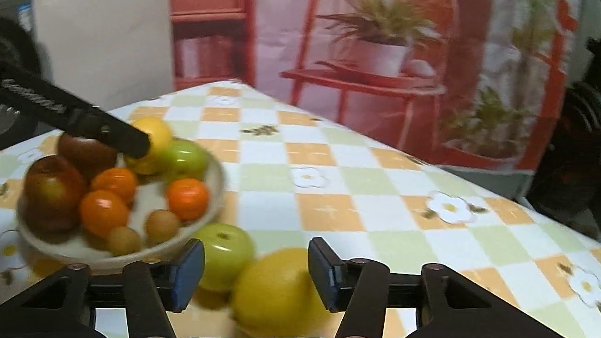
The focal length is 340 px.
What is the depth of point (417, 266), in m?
0.243
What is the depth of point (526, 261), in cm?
23.5
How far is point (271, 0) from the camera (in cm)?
74.0
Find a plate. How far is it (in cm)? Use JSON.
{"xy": [78, 246], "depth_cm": 24.3}
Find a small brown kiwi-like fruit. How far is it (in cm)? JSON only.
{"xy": [161, 224], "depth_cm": 24.3}
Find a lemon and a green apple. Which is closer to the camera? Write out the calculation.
Lemon: at (275, 300), depth: about 16.7 cm
Green apple: at (227, 245), depth: about 21.0 cm
Compare the depths: 16.7 < 21.0
Closer to the camera: lemon
